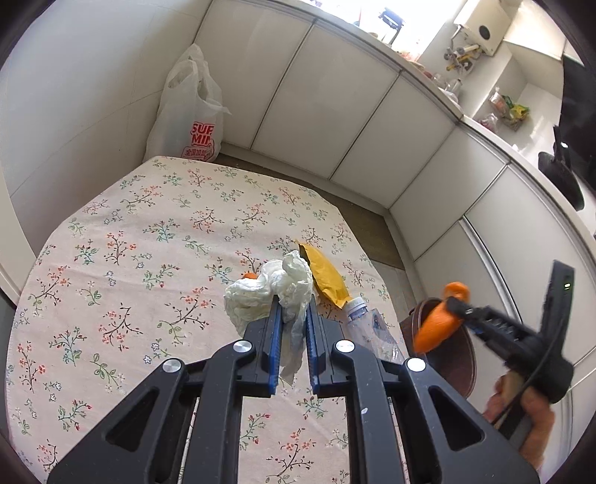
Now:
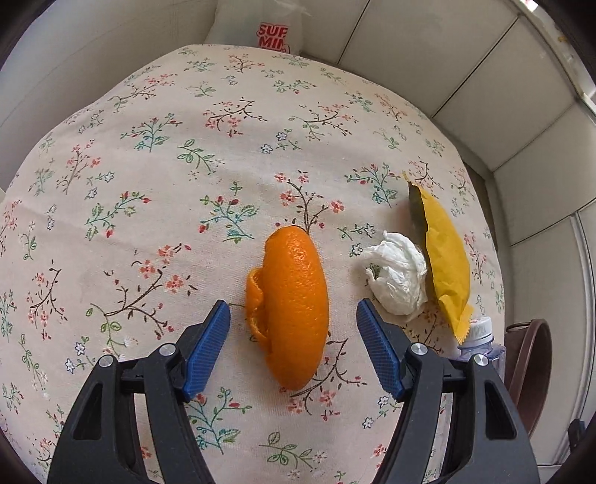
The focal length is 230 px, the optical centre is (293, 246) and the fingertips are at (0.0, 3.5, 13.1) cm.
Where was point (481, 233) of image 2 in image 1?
[357, 259]
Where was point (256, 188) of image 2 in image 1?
[228, 259]
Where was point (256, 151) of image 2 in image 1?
[223, 240]
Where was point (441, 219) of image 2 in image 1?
[318, 258]
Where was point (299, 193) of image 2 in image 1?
[248, 259]
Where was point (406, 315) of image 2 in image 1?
[311, 305]
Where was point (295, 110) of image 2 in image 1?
[236, 213]
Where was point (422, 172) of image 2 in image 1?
[311, 234]
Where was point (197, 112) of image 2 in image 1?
[186, 218]
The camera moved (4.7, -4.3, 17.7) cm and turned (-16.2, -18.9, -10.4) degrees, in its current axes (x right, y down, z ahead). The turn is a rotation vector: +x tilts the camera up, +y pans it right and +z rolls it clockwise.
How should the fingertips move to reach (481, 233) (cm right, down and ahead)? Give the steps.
In image 1: (357, 259)
Lens distortion: too large to triangulate
Depth ≈ 21.3 cm
Right of the camera ≈ 23.1 cm
Down from the camera ≈ -1.6 cm
From the fingertips = (right, down, depth) - fingertips = (23.1, -1.6, 21.3) - (0.0, 3.5, 13.1) = (23.1, -5.1, 8.2) cm
Between the fingers? no
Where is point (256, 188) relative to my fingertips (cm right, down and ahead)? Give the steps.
In image 1: (228, 259)
Lens distortion: small
With the camera's turn undone = (228, 259) rotated by (16.2, 18.9, 10.4) degrees = (310, 188)
Shift in x = 310 - 256 = 54 px
Pixels from centre = 310 - 293 = 17 px
Depth = (focal length · move right - pixels from centre · move ahead) / shift = (230 · 4.7 - 17 · 17.7) / 54 = (1081 - 300.9) / 54 = 780.1 / 54 = 14.4 cm
Right of the camera ≈ -2.4 cm
Down from the camera ≈ -3.8 cm
From the fingertips = (right, down, depth) - fingertips = (-2.4, -3.8, 14.4) - (0.0, 3.5, 13.1) = (-2.4, -7.3, 1.3) cm
Between the fingers? no
